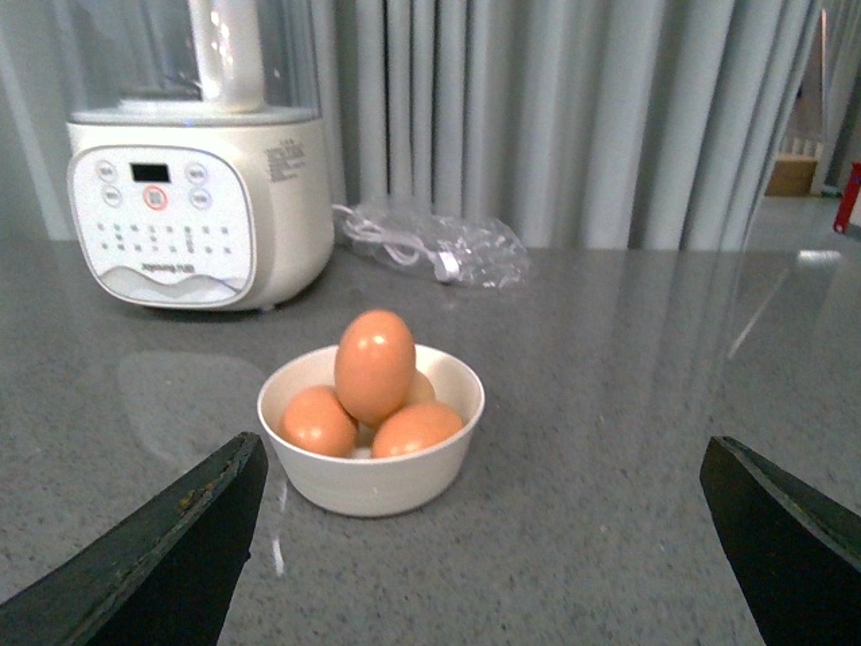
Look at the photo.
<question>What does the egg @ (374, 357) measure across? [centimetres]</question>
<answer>I'd estimate 4.1 cm.</answer>
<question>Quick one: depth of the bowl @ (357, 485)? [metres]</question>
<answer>That's 0.246 m.</answer>
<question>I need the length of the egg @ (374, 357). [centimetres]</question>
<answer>Looks like 6.2 cm.</answer>
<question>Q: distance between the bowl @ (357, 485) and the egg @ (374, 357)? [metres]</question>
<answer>It comes to 0.063 m.</answer>
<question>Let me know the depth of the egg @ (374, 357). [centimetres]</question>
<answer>Its depth is about 27.1 cm.</answer>
